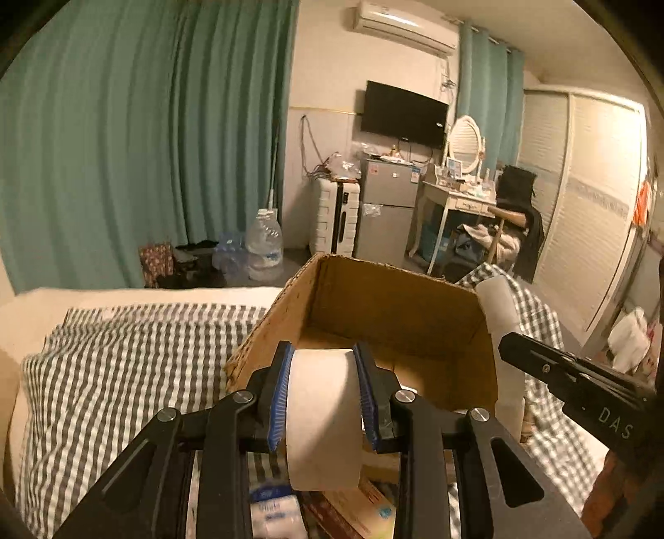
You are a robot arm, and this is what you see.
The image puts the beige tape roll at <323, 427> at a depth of 0.09 m.
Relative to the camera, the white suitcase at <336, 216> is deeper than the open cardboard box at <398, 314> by 1.26 m.
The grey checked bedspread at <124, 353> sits 0.33 m from the camera.
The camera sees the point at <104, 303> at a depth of 0.42 m.
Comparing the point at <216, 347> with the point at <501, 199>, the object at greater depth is the point at <501, 199>.
